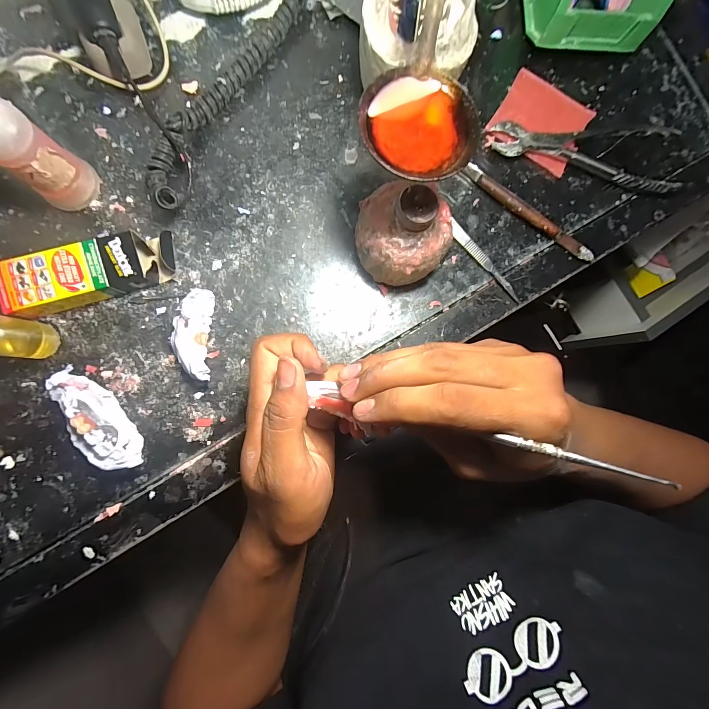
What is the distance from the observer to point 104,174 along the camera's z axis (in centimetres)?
27.3

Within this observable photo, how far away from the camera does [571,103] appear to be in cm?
31.7

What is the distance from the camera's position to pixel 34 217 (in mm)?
267

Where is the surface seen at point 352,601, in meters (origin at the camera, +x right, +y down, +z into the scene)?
(-0.001, 0.193, 0.254)

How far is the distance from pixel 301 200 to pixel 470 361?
0.715 ft

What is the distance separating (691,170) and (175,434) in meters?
0.553

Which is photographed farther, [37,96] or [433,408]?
[37,96]

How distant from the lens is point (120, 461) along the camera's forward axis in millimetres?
238

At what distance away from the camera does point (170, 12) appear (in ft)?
0.948

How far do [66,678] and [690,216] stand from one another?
4.176 ft

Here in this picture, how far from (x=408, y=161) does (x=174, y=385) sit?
0.796 ft

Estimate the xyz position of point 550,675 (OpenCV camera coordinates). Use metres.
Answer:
(0.110, 0.180, 0.183)

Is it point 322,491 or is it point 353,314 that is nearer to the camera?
point 322,491

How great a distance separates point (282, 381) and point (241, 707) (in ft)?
0.923

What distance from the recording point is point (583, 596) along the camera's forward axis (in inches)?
8.04

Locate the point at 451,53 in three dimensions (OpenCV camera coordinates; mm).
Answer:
(71, -221, 240)

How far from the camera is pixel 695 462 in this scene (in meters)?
0.264

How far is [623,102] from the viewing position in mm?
325

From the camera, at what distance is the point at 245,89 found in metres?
0.291

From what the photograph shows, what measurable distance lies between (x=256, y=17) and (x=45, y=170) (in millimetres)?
231

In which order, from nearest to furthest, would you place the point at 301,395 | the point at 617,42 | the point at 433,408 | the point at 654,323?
1. the point at 433,408
2. the point at 301,395
3. the point at 617,42
4. the point at 654,323

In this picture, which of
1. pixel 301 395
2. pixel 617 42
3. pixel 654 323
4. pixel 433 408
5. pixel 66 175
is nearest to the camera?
pixel 433 408

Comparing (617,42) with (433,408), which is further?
(617,42)
